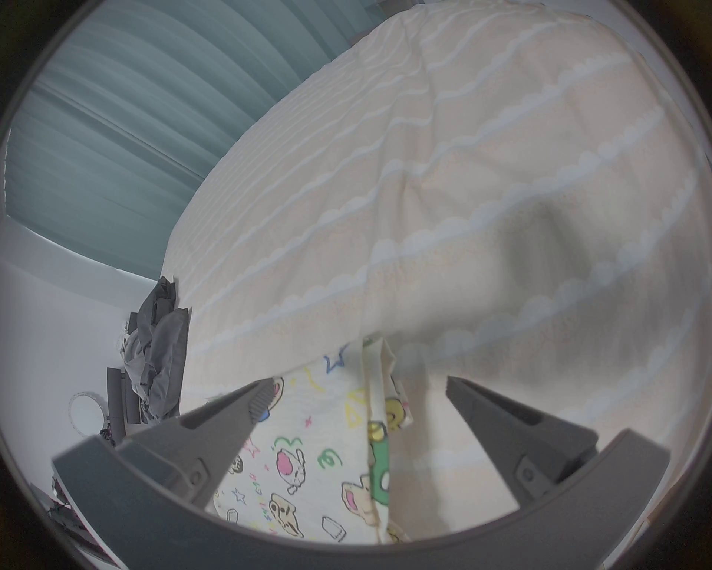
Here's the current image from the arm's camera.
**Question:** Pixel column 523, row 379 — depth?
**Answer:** 8.6 cm.

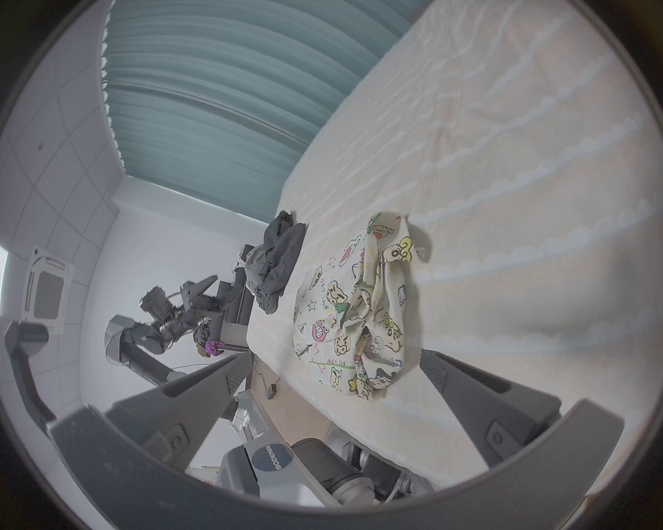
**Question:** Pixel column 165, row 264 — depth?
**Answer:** 205.8 cm.

